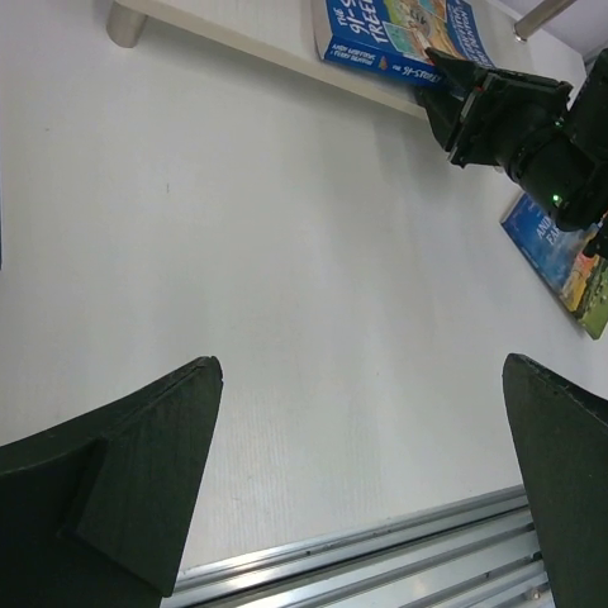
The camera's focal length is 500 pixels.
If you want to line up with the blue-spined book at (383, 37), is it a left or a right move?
right
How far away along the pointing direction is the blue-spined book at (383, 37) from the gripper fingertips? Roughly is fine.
approximately 37cm
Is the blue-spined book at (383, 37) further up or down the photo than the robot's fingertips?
up
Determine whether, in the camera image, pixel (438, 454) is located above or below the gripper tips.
below
